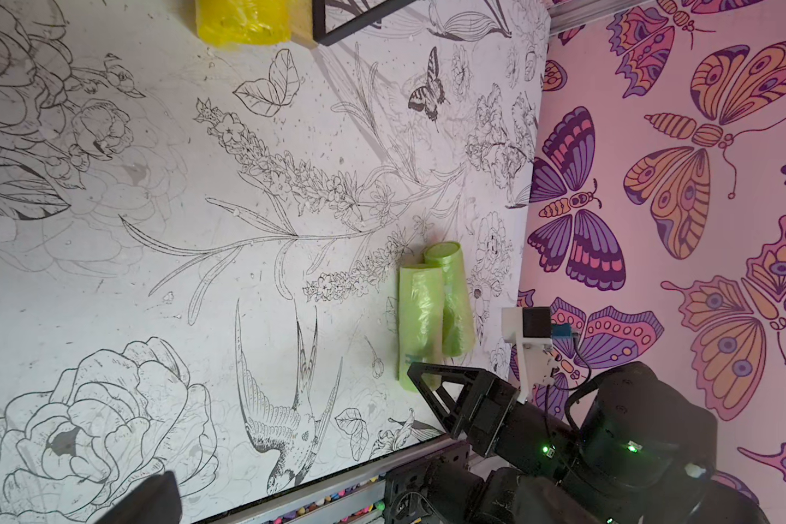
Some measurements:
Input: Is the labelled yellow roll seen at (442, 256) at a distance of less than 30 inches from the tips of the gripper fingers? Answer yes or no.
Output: Yes
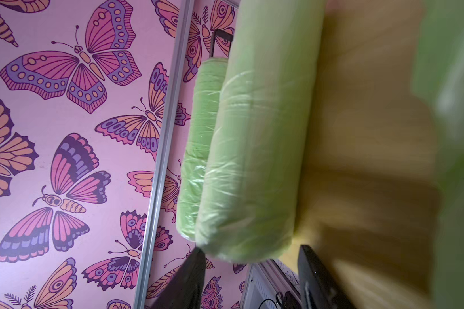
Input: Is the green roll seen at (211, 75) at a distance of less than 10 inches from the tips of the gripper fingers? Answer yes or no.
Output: Yes
